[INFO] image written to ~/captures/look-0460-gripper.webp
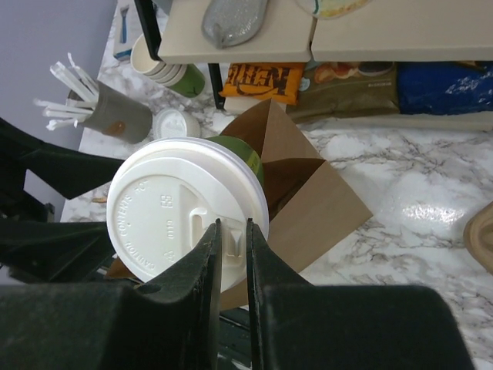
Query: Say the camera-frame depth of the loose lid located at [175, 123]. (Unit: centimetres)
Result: 65.0 cm
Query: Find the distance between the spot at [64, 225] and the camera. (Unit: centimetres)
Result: 22.6 cm
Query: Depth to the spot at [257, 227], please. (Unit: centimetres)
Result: 13.1 cm
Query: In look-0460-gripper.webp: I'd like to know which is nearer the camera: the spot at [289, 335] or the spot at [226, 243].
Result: the spot at [289, 335]
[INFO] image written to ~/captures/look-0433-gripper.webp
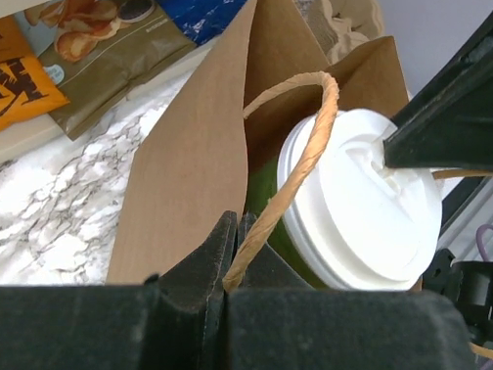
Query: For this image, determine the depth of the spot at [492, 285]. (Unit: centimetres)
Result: 39.8 cm
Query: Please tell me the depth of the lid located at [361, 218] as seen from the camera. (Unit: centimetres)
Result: 15.5 cm
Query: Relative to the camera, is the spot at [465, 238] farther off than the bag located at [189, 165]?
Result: yes
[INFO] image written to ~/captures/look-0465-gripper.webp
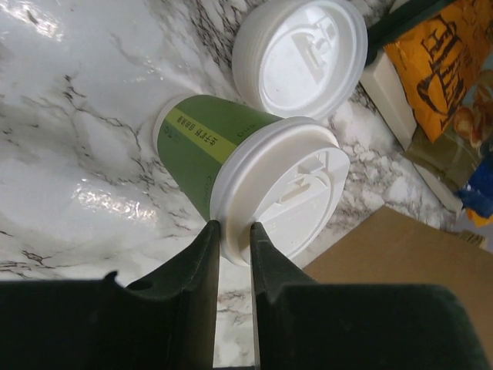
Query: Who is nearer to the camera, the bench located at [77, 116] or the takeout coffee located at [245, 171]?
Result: the takeout coffee
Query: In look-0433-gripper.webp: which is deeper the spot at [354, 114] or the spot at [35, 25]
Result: the spot at [35, 25]
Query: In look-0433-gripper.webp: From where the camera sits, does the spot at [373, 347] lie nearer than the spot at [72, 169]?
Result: yes
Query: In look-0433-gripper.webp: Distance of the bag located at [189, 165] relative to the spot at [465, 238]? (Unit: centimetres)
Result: 55.1 cm
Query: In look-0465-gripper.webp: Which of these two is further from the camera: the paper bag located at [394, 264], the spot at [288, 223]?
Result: the paper bag located at [394, 264]
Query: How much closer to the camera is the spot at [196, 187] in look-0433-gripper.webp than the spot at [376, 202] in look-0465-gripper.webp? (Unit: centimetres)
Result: 27.6 cm
